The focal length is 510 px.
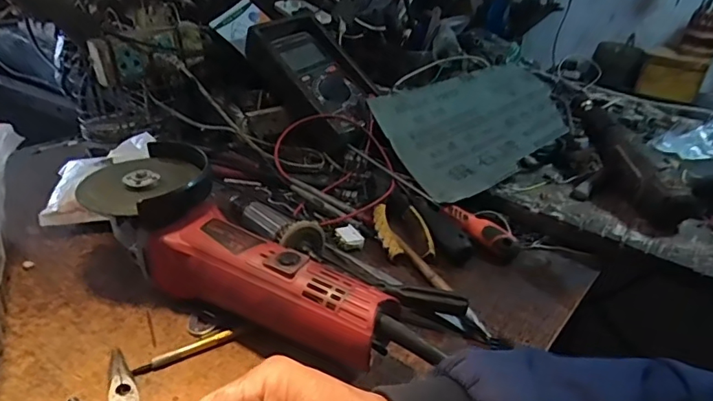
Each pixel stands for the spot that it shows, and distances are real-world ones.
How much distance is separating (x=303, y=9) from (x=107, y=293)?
63.4cm

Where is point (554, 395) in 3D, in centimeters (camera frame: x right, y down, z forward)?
(11.8, 11.6, 30.3)

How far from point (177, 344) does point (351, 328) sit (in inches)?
5.65

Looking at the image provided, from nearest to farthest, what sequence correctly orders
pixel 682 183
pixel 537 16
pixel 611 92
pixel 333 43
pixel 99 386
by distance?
pixel 99 386 → pixel 682 183 → pixel 333 43 → pixel 611 92 → pixel 537 16

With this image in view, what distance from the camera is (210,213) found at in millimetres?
424

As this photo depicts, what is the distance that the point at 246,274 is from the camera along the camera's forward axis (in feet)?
1.21

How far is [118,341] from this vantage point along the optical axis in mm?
381

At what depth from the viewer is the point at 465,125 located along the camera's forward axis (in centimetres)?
64.1

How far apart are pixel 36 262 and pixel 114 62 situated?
25.8cm

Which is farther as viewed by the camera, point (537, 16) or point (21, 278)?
point (537, 16)

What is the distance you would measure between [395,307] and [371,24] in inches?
26.93

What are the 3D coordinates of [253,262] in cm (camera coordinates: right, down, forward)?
(-7.5, 4.6, 37.2)

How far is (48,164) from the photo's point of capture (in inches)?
24.52

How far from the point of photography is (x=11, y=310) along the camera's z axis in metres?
0.40

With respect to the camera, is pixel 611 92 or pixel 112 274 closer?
pixel 112 274

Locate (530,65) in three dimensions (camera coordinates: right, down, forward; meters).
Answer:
(0.336, -0.260, 0.977)

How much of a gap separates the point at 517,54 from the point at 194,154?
2.458 ft

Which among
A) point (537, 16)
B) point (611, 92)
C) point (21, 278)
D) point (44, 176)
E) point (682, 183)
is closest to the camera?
point (21, 278)

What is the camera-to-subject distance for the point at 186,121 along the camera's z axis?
2.224 feet

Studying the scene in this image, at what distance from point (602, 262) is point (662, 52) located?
54.8cm

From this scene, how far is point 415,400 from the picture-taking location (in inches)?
10.71

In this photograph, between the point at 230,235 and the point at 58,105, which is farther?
the point at 58,105

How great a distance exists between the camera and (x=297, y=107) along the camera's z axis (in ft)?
2.18
